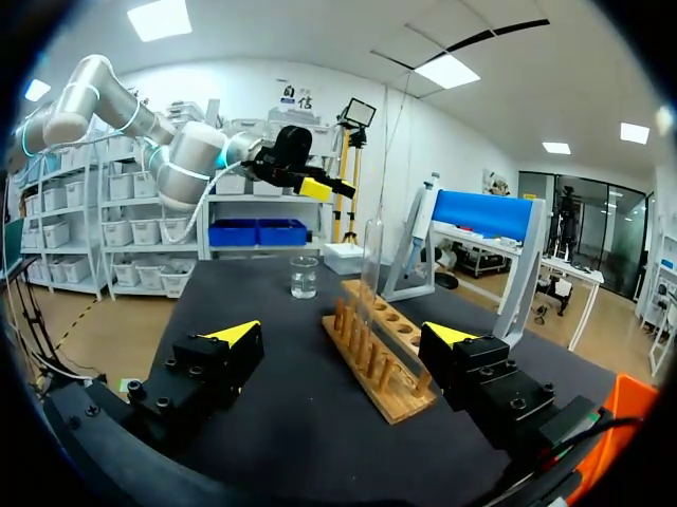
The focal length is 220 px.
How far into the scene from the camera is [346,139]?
1778mm

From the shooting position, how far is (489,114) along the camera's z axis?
100.33 inches

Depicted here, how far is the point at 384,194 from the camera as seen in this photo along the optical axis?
2.803 metres

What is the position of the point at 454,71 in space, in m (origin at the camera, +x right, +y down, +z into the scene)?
(1.261, -1.993, 1.704)

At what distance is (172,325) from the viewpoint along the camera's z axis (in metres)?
0.301

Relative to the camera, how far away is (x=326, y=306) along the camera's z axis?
1.533ft

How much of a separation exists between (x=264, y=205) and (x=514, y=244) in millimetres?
2455

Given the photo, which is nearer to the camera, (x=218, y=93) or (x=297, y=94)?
(x=218, y=93)

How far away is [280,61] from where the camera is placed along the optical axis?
6.137 feet

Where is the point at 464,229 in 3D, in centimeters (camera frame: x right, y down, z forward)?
(123.8, -17.2, 203.1)

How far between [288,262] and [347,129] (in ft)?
4.878

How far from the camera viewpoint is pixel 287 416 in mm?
193

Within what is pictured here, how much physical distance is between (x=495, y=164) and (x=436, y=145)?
202.3 centimetres

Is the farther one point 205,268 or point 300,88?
point 300,88

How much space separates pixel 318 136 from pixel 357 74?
1371 mm

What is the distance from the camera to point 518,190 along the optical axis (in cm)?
447.9

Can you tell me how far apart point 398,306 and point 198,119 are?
220.6cm

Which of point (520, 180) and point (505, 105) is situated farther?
point (520, 180)

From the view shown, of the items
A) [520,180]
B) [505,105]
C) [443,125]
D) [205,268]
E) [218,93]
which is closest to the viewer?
[205,268]

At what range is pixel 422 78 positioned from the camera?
6.914 ft

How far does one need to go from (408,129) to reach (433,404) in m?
3.253

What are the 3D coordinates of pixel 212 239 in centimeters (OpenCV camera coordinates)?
(-107.7, -6.1, 161.1)

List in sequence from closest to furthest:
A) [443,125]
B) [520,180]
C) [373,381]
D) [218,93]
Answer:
1. [373,381]
2. [218,93]
3. [443,125]
4. [520,180]
